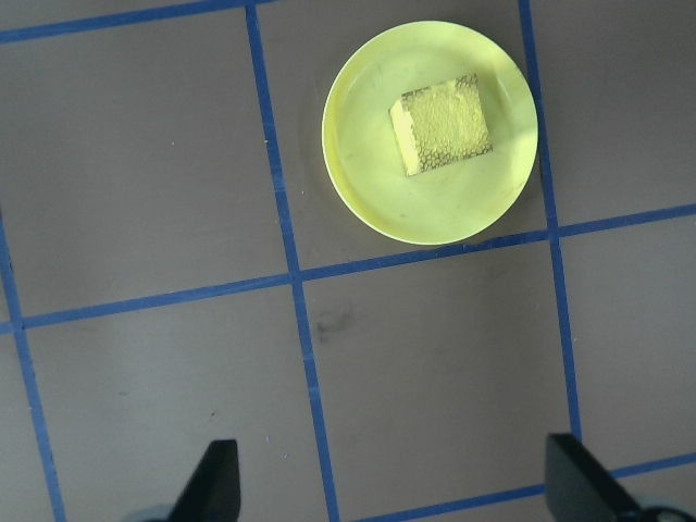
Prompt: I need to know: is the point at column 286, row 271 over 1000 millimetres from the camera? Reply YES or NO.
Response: NO.

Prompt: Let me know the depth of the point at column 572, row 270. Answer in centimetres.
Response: ~45.9 centimetres.

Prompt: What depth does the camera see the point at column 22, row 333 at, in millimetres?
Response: ~433 millimetres.

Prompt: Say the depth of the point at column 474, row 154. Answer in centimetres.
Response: ~38.3 centimetres.

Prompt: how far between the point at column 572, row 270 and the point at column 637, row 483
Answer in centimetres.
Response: ~22.1 centimetres.

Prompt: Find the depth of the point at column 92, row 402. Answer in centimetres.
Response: ~44.3 centimetres.

